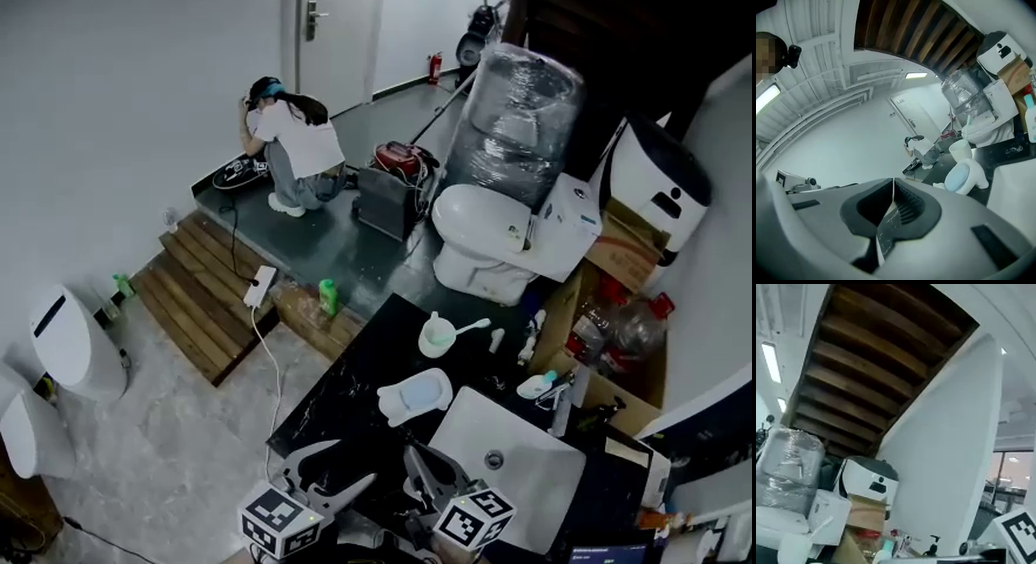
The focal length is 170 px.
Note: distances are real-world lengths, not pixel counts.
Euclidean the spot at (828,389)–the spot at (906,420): 1.05 meters.
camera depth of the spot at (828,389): 2.07 meters.
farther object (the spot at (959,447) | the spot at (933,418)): The spot at (933,418).
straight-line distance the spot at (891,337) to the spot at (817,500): 1.64 meters.
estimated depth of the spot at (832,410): 2.23 meters.
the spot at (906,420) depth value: 2.37 meters.
